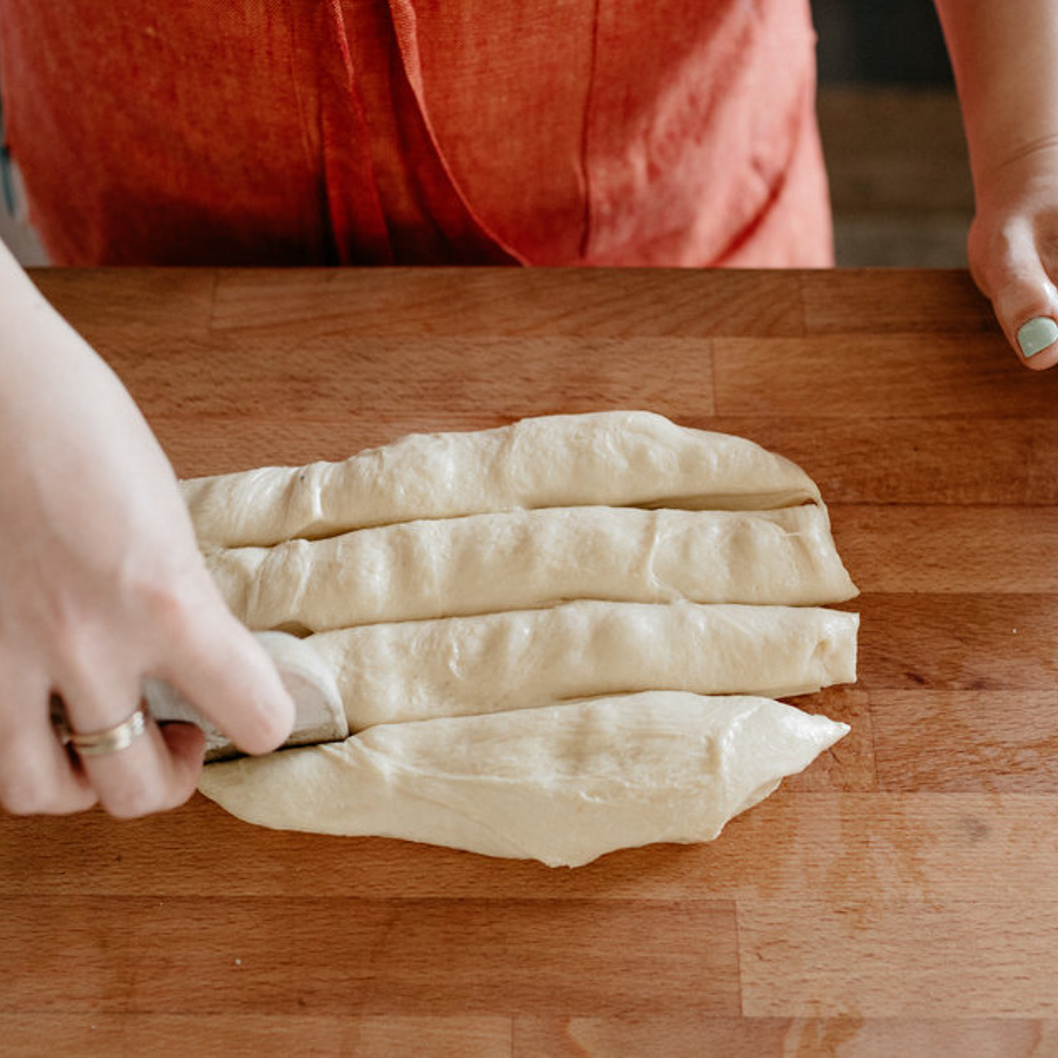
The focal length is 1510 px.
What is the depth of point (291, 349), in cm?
69.4
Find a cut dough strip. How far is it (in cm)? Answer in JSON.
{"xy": [538, 778], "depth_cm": 57.6}
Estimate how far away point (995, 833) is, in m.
0.58
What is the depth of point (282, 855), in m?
0.59
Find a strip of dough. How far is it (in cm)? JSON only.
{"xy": [499, 478], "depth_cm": 64.4}
